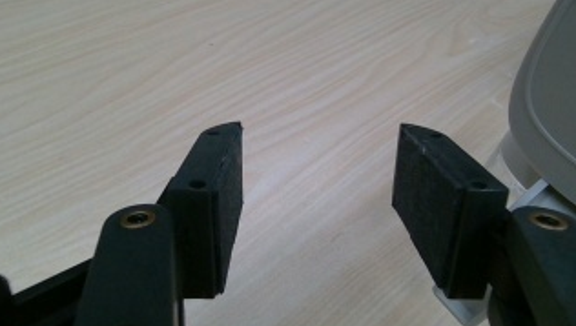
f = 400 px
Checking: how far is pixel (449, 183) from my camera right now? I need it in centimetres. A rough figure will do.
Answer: 8cm.
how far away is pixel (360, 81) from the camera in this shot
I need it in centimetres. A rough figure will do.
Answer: 30cm.
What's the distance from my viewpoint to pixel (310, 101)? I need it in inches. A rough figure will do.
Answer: About 11in from the camera.
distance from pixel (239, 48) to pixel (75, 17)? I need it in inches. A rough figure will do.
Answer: Somewhere around 5in.
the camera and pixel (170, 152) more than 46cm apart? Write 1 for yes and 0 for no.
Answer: 0
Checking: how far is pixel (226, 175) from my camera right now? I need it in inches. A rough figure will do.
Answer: Roughly 4in from the viewpoint.
